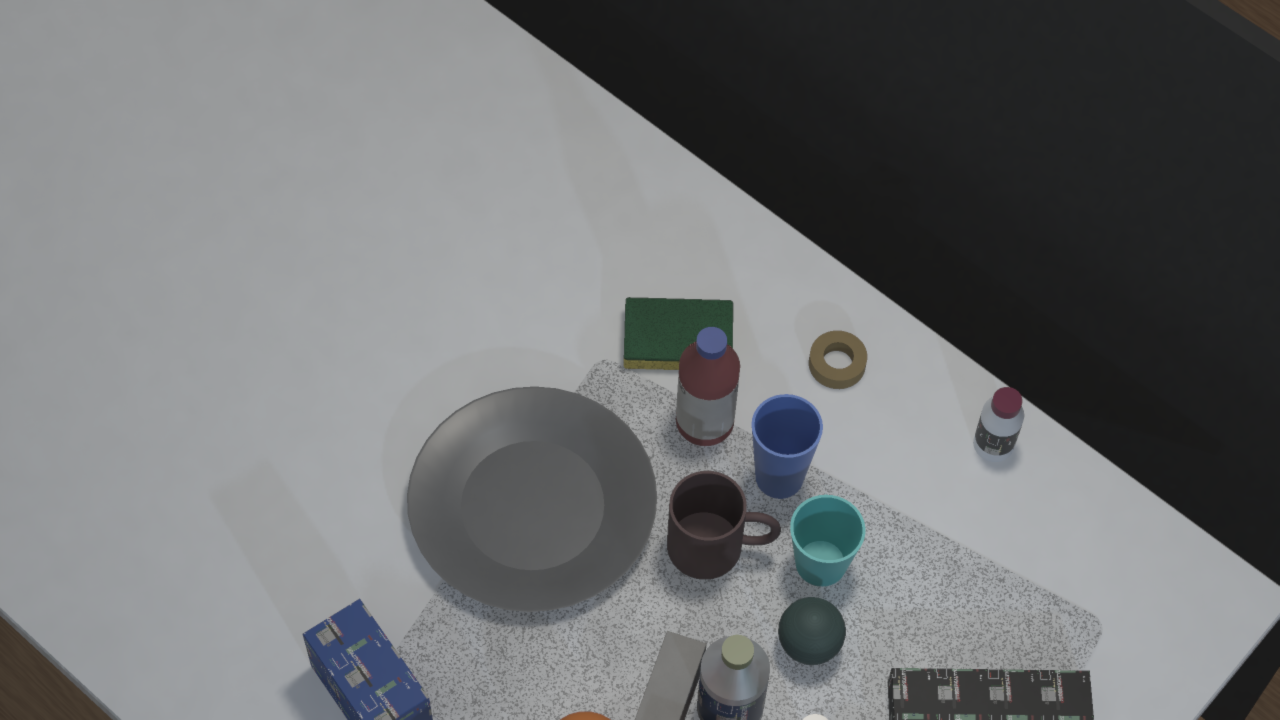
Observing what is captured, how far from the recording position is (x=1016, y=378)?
285.8 cm

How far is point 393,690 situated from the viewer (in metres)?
2.276

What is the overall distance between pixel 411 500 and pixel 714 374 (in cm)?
33.6

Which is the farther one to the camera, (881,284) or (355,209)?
(881,284)

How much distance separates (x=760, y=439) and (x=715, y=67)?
0.593 metres

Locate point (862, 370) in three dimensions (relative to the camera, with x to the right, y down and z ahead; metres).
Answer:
(0.234, 0.011, 2.529)

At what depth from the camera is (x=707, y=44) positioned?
2.828 metres

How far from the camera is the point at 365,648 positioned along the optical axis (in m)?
2.296

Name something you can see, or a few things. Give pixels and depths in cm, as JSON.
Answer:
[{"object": "plate", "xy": [532, 499], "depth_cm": 246.4}, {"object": "sponge", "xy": [669, 328], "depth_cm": 254.0}]

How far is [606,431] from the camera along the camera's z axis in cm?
248.9

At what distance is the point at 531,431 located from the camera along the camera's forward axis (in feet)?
8.197

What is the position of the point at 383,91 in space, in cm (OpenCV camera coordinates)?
(-29.0, -30.3, 271.6)

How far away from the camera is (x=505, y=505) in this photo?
2.460 metres

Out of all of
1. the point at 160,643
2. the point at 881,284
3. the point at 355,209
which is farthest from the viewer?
the point at 881,284

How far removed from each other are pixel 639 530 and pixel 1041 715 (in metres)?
0.438

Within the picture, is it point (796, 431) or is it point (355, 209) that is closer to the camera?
point (796, 431)

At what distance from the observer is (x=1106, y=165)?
2.436m

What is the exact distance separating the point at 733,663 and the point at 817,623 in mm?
140
